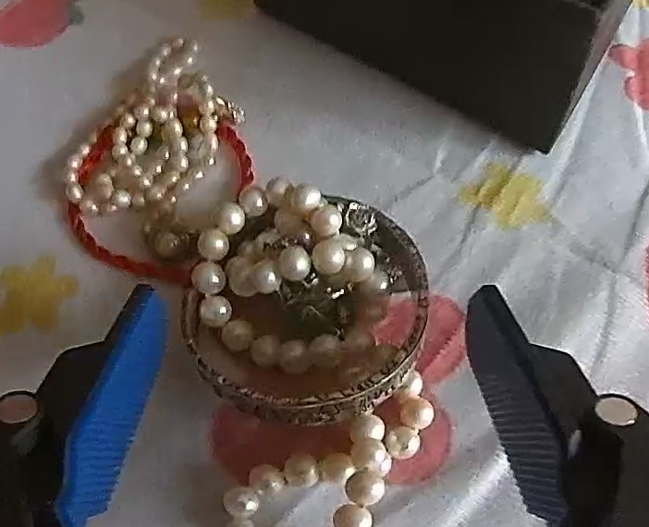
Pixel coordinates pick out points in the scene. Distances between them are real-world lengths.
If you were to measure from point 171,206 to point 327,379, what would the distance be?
2.70 inches

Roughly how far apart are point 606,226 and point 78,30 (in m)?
0.21

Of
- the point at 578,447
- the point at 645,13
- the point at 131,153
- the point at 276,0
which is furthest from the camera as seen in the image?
the point at 645,13

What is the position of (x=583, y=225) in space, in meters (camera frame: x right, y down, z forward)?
(0.078, -0.009, 0.159)

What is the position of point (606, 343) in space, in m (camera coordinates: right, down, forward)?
(0.075, 0.024, 0.140)

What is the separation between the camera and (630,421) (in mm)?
76

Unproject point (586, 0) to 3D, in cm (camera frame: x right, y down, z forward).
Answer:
(11.4, -10.7, 20.5)

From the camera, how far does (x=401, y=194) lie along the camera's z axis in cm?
16.4

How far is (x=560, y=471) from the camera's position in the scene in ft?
0.24

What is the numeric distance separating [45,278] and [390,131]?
4.48 inches

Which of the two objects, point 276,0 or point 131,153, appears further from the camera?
point 276,0

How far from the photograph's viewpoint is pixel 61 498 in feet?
0.22

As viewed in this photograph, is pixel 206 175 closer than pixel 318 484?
No

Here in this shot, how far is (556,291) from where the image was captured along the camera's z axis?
14.8cm

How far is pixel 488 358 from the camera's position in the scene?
0.11m

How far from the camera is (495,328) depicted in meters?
0.10

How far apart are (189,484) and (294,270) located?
0.06 metres

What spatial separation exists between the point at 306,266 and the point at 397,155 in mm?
62

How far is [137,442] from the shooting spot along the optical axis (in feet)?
0.41

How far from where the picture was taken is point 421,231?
15.8cm

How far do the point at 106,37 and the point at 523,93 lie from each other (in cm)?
15.7

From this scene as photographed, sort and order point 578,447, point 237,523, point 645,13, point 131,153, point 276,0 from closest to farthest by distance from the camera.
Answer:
point 578,447 < point 237,523 < point 131,153 < point 276,0 < point 645,13

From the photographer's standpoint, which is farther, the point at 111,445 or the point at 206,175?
the point at 206,175
